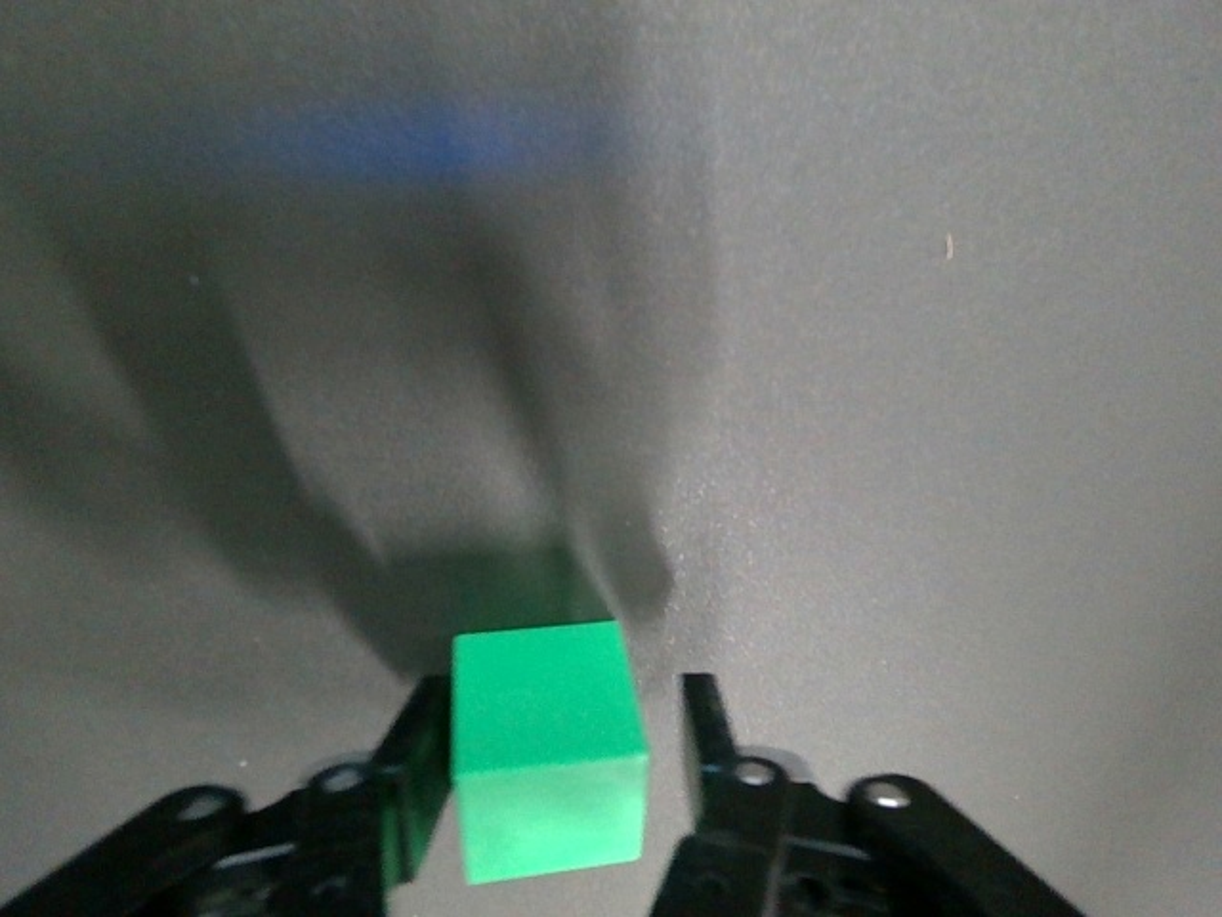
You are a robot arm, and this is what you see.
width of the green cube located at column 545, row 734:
0.03 meters
